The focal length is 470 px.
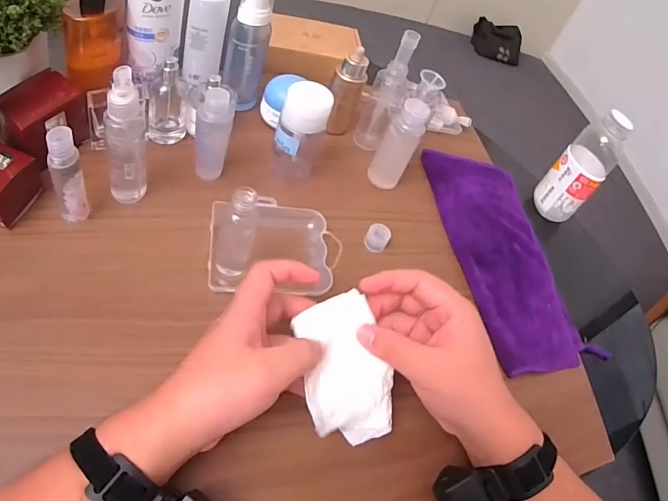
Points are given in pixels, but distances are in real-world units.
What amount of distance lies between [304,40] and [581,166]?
1.391ft

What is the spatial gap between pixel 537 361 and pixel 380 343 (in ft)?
0.710

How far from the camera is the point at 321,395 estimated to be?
0.326 meters

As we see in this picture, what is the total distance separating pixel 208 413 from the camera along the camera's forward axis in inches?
10.30

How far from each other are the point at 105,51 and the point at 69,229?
19.3cm

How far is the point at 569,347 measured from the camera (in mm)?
472

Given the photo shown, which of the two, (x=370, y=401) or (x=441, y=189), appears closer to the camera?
(x=370, y=401)

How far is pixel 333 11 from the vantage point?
2.124m

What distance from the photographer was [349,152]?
1.834 ft

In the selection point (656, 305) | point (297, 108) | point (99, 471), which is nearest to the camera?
point (99, 471)

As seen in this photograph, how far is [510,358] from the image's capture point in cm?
43.4

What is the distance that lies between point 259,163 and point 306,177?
55 mm

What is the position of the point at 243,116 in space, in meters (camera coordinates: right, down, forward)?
(-0.112, -0.168, 0.559)

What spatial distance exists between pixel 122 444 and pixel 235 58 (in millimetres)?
436

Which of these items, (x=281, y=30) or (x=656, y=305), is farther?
(x=656, y=305)

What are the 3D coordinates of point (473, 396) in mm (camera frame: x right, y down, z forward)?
(97, 101, 305)

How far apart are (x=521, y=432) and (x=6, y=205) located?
48.6 cm

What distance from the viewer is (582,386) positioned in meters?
0.447

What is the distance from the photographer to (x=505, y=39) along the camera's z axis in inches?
98.67

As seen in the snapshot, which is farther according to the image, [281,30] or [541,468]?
[281,30]

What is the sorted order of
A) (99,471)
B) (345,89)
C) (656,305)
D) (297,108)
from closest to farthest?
(99,471) → (297,108) → (345,89) → (656,305)

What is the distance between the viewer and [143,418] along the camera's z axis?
253 millimetres

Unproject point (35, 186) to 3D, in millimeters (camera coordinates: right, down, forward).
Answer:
(-298, -68, 396)
